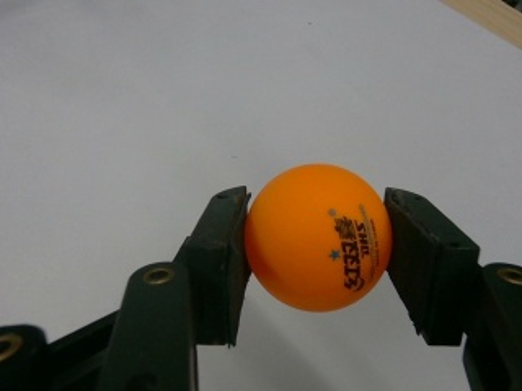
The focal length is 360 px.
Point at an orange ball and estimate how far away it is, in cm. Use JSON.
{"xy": [317, 230], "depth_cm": 7.4}
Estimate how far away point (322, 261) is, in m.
0.074
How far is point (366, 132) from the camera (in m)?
0.221
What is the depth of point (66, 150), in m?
0.190
